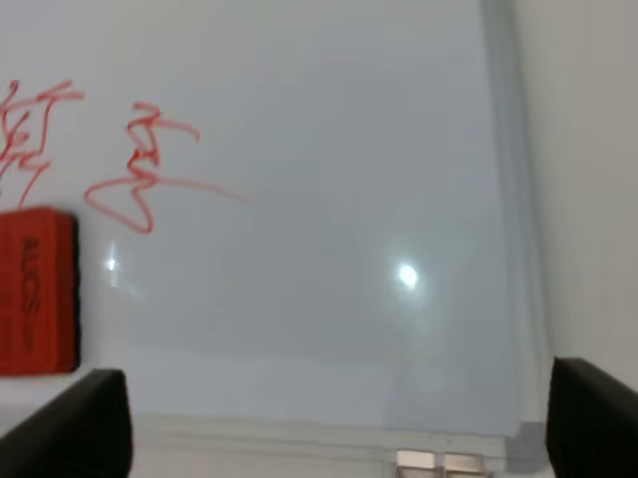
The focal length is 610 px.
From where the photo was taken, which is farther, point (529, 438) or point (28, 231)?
point (28, 231)

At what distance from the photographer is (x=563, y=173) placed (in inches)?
13.03

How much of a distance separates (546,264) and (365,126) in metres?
0.128

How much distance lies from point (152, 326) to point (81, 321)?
0.048m

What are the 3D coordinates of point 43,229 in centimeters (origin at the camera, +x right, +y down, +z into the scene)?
(-17.0, -0.7, 37.5)

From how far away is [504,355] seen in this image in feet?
1.027

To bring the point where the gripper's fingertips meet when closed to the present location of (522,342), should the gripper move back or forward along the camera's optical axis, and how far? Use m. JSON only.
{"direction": "forward", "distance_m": 0.192}

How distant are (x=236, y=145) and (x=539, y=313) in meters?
0.200

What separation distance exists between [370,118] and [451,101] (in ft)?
0.155

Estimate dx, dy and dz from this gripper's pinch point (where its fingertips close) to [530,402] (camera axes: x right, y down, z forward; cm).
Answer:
(10.1, 5.1, 18.4)

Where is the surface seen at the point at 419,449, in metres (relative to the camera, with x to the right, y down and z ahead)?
(0.050, 0.108, 0.315)

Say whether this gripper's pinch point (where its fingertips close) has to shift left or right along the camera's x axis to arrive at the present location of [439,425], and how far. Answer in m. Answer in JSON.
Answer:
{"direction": "right", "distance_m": 0.058}

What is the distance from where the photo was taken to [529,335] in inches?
12.33

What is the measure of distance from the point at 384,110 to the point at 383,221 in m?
0.068

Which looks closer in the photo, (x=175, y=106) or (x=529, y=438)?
(x=529, y=438)

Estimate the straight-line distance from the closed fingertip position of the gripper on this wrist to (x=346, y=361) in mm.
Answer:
216

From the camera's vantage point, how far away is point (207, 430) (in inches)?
13.60

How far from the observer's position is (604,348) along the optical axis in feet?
1.005

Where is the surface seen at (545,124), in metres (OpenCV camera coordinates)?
(0.124, -0.064, 0.339)

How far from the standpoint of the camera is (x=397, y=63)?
14.39 inches

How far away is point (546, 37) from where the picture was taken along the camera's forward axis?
0.352m

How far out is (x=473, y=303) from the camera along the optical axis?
1.059ft

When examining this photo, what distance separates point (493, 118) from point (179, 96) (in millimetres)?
195

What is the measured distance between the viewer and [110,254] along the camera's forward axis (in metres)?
0.382
